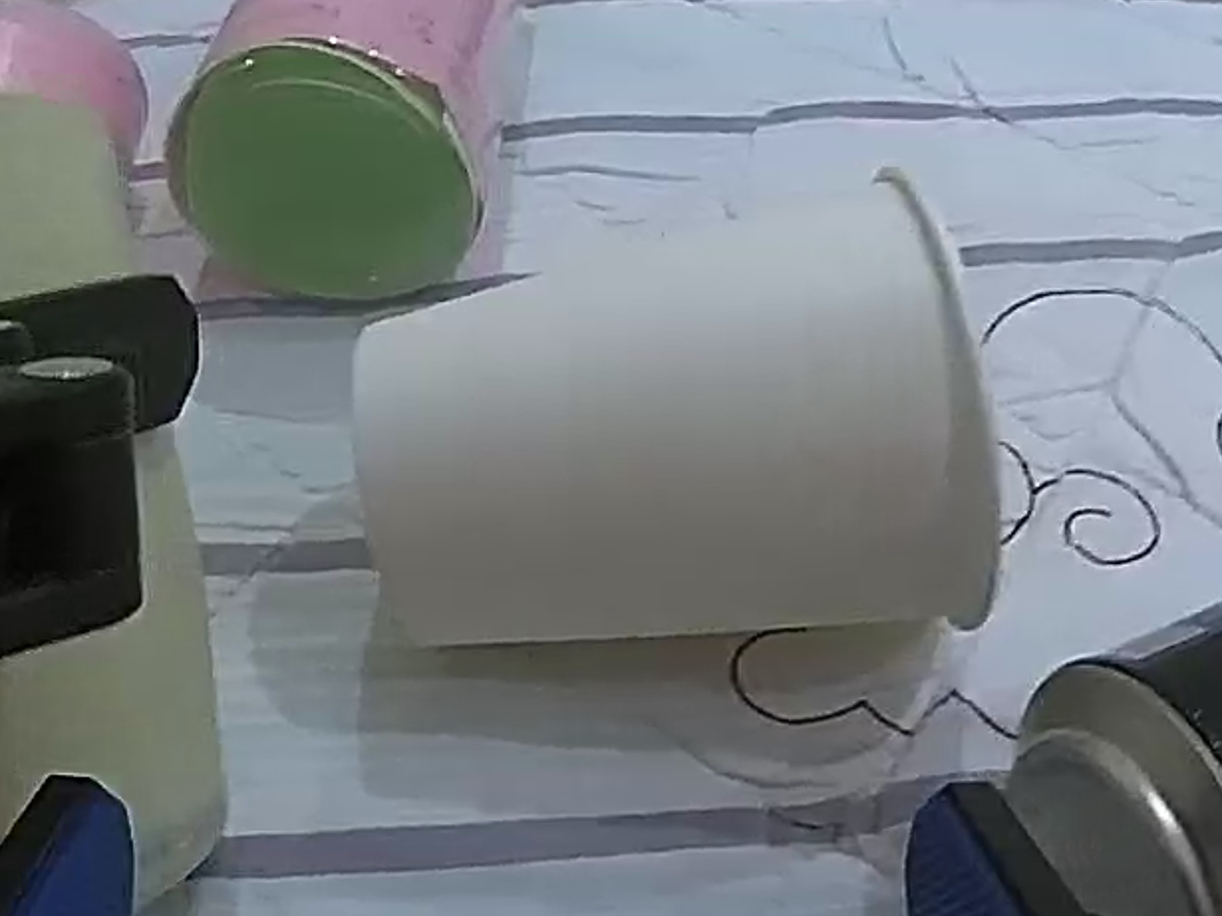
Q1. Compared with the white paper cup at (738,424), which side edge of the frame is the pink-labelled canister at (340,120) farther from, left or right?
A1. Right

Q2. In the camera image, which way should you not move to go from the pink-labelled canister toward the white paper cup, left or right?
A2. Left

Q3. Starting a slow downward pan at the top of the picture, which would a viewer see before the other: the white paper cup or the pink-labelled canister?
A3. The pink-labelled canister

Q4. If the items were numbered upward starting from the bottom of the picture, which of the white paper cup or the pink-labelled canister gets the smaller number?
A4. The white paper cup

